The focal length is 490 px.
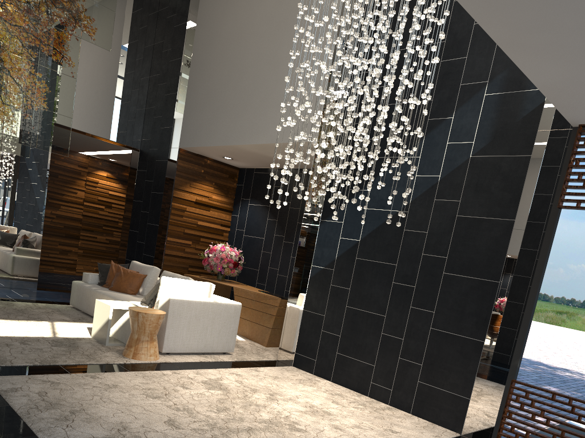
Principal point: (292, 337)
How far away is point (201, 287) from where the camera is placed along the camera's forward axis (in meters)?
5.96

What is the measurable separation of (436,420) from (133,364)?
10.1 ft

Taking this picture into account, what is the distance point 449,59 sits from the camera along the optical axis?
15.9ft

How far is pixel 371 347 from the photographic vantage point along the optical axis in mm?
5429

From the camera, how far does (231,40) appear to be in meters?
7.30

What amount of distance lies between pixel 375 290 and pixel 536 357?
71.3 inches

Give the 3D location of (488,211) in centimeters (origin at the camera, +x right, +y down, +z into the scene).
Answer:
(180, -116, 454)

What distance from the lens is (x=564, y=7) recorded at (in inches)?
96.1

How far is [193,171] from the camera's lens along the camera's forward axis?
8542mm

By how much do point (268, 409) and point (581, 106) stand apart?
3360 mm

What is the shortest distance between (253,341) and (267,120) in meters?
3.13

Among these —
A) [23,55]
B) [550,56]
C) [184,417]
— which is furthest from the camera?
[23,55]

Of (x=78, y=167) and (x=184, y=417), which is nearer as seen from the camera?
(x=184, y=417)

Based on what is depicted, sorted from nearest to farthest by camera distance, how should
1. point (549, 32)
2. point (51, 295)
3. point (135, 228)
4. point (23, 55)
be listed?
point (549, 32)
point (23, 55)
point (51, 295)
point (135, 228)

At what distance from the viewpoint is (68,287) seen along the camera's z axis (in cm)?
961

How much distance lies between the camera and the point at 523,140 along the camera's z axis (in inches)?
171

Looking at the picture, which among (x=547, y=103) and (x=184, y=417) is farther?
(x=547, y=103)

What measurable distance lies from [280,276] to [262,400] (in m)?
4.08

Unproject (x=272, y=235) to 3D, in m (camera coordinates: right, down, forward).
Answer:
(-0.35, -1.75, 8.49)

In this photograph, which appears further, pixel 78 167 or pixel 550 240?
pixel 78 167

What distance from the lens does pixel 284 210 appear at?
8291 mm

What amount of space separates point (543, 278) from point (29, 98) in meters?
7.10

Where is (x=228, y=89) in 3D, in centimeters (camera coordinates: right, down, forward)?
(-96, -369, 733)
